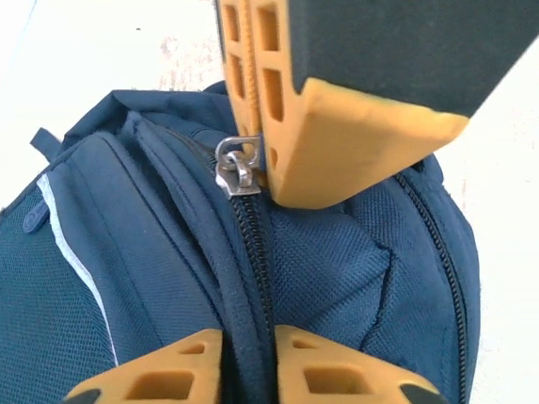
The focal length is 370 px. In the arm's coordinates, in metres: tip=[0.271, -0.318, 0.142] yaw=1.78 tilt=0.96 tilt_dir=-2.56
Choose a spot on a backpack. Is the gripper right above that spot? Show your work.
Backpack: pixel (60, 298)
Spot straight below the gripper: (251, 348)
Offset right in the image ≈ -0.091 m
Offset up in the image ≈ 0.021 m
Image right, in the arm's axes = (cos(yaw), sin(yaw)) = (cos(1.78), sin(1.78)) = (-0.208, 0.978)
Image up, in the arm's axes = (-sin(yaw), cos(yaw)) = (-0.978, -0.208)
Move = offset right × image right + offset up × image up = -0.091 × (-0.208, 0.978) + 0.021 × (-0.978, -0.208) = (-0.002, -0.093) m
Target = tip + move = (0.271, -0.318) + (-0.002, -0.093) = (0.269, -0.411) m
Length of the move = √((-0.002)² + (-0.093)²) = 0.093 m
Lined up (within 0.02 m)? 0.093 ≥ 0.02, so no
